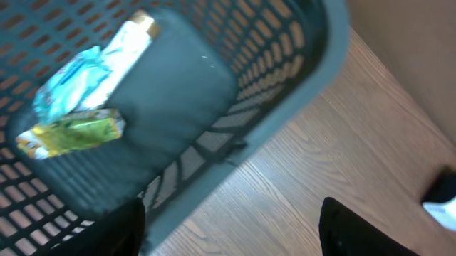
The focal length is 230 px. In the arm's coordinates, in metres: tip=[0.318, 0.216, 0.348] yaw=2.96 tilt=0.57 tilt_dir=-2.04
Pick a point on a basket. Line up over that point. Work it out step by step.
Basket: at (313, 71)
Where the gripper would land: (207, 181)
Offset right in the image ≈ 0.083 m
Offset up in the image ≈ 0.089 m
Image right, in the arm's axes = (cos(yaw), sin(yaw)) = (cos(2.96), sin(2.96)) = (-0.984, 0.181)
Image up, in the arm's axes = (-sin(yaw), cos(yaw)) = (-0.181, -0.984)
Move = offset right * image right + offset up * image up = 0.083 * (-0.984, 0.181) + 0.089 * (-0.181, -0.984) = (-0.098, -0.073) m
New position = tip + move = (0.318, 0.216) + (-0.098, -0.073) = (0.220, 0.143) m
Length of the move = sqrt((-0.098)^2 + (-0.073)^2) = 0.122 m
Lined up already (within 0.02 m)? 0.122 >= 0.02, so no
